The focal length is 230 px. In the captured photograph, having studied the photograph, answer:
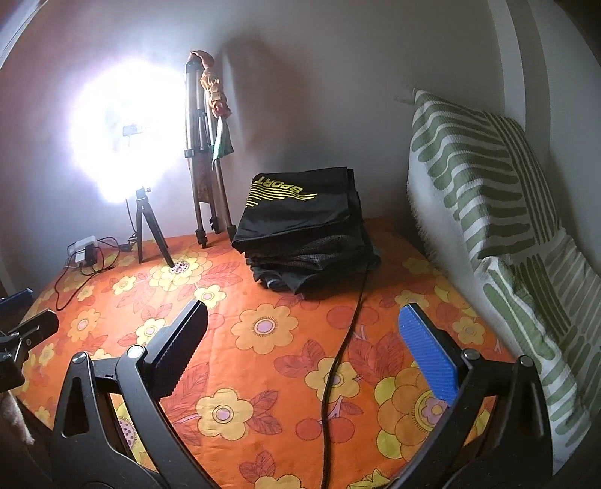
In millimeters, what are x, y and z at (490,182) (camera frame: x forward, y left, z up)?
(400, -447, 130)

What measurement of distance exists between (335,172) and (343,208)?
0.489ft

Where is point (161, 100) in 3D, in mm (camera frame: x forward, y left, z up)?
(438, 356, 351)

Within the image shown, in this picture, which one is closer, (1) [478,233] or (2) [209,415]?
(2) [209,415]

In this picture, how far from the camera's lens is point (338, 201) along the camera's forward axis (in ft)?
1.373

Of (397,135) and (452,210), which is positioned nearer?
(452,210)

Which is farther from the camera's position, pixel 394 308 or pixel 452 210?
pixel 452 210

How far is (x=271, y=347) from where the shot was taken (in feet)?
1.016

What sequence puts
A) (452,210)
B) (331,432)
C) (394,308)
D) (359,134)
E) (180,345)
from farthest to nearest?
(359,134), (452,210), (394,308), (331,432), (180,345)

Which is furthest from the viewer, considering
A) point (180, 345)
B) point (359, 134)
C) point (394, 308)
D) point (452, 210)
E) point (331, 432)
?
point (359, 134)

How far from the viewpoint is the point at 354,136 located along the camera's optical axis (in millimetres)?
584

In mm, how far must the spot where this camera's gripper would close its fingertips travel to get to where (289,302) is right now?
278

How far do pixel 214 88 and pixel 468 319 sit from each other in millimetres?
686

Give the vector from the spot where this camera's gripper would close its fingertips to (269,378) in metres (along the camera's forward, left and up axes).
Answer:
(0.134, 0.042, -0.148)

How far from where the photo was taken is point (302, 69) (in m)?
0.485

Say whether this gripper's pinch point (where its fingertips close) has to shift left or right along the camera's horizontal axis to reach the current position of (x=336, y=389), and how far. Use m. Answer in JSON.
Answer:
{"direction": "right", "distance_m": 0.045}

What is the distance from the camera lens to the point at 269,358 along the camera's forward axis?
293mm

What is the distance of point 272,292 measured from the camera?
422 millimetres

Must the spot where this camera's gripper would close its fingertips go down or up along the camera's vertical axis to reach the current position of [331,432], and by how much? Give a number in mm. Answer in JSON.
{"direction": "down", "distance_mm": 183}

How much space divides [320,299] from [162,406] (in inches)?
12.31

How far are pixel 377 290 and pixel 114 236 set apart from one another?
820mm

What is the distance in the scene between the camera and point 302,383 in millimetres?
256

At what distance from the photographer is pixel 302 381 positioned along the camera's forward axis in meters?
0.259

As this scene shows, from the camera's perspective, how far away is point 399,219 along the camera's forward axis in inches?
27.36

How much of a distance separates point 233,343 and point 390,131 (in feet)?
2.111

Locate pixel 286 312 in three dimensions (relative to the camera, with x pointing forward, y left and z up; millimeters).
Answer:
(377, 24, -124)

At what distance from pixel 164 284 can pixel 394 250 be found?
541mm
